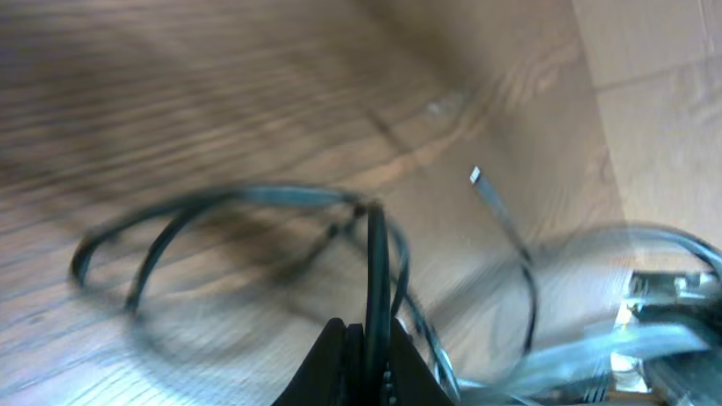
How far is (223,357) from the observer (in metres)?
0.211

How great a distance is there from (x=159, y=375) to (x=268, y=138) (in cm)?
14.7

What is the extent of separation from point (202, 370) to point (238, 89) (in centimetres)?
16.4

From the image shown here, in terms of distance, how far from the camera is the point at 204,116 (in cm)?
21.8

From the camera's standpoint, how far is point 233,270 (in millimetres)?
221

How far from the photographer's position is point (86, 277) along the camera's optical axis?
173 millimetres

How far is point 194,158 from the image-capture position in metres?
0.212

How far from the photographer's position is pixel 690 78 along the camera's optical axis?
64.1 centimetres

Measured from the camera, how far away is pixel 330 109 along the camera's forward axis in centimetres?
28.2

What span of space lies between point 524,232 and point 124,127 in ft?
1.441

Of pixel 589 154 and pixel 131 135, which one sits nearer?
pixel 131 135

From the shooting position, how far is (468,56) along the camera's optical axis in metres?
0.425

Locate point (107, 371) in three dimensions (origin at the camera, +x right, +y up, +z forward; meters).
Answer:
(-0.119, -0.079, 0.175)

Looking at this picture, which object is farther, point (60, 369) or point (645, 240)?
point (645, 240)

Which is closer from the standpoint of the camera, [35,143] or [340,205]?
[35,143]

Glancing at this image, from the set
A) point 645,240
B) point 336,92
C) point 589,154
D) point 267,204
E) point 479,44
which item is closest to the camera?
point 267,204

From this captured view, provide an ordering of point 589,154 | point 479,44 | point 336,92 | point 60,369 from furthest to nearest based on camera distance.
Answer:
point 589,154 > point 479,44 > point 336,92 > point 60,369

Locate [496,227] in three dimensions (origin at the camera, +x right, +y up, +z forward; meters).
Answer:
(0.155, -0.029, 0.429)

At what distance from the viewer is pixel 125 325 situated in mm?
182

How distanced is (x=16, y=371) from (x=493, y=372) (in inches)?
15.31

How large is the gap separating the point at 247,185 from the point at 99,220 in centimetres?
7.9

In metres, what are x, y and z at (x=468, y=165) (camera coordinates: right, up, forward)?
(0.115, 0.040, 0.403)

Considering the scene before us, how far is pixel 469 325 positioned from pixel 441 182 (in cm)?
14.6
